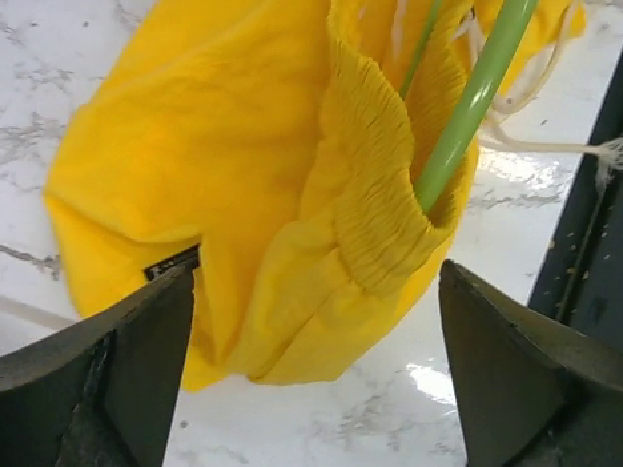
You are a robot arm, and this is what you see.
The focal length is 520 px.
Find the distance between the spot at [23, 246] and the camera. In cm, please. The camera is 36.8 cm from the spot at [23, 246].
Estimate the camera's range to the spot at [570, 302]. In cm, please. About 35.0 cm from the camera.
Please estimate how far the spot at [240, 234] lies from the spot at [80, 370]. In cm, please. Just about 24.0 cm.
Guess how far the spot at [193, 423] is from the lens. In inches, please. It's roughly 14.2 in from the lens.
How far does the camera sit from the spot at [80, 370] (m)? That's 0.083 m.
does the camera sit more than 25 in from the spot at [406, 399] No.
